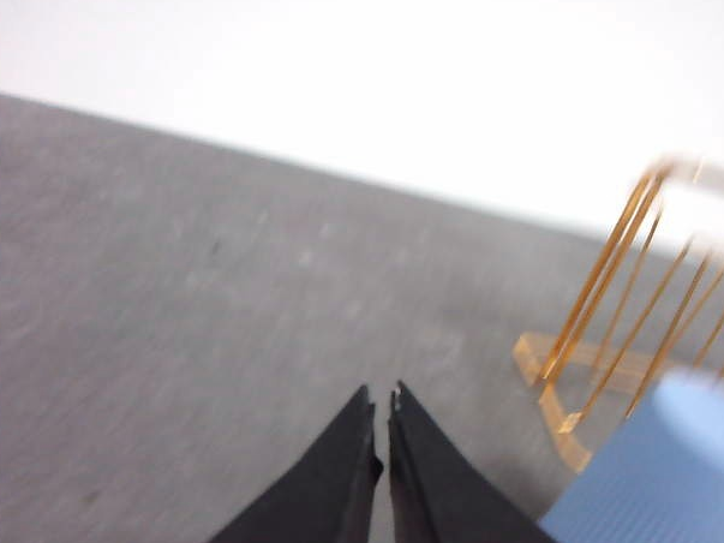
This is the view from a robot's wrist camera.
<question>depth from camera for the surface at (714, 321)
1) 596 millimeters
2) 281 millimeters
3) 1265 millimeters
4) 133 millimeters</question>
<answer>1) 596 millimeters</answer>
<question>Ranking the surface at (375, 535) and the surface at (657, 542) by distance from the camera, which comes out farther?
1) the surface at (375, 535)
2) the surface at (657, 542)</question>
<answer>1) the surface at (375, 535)</answer>
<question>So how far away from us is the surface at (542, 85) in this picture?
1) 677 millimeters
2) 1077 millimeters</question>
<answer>1) 677 millimeters</answer>
